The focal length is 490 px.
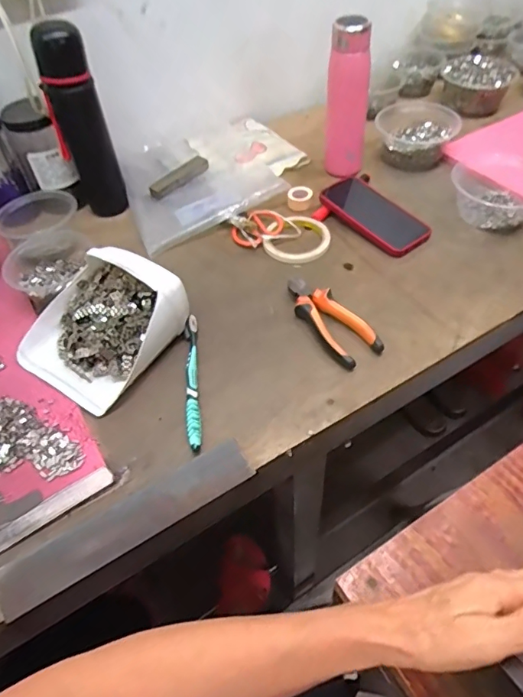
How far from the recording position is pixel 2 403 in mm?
543

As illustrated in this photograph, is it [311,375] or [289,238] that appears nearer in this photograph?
[311,375]

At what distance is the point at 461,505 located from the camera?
1.646 feet

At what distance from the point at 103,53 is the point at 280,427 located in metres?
0.566

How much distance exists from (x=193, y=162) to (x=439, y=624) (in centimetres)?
72.8

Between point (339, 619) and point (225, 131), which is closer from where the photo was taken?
point (339, 619)

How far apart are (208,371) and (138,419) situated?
0.096 metres

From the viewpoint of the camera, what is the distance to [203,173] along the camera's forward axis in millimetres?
809

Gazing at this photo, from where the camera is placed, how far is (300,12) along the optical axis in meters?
0.862

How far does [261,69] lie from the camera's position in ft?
2.910

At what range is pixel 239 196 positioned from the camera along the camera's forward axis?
2.528 feet

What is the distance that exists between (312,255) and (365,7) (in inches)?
21.79

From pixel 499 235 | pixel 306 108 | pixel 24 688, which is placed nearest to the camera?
pixel 24 688

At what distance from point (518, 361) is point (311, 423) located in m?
1.056

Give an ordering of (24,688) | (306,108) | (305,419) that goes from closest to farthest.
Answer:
1. (24,688)
2. (305,419)
3. (306,108)

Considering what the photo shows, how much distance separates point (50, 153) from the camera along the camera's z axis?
0.725 meters

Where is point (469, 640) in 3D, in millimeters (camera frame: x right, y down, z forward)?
(128, 180, 303)

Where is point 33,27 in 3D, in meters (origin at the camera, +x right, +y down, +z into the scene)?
(-0.296, -0.417, 0.641)

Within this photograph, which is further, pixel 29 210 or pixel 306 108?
pixel 306 108

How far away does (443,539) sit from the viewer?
48.5 centimetres

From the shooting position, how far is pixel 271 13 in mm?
847

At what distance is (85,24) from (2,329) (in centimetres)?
41.8

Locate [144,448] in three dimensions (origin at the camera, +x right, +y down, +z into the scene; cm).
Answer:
(-12.5, 10.7, 52.4)
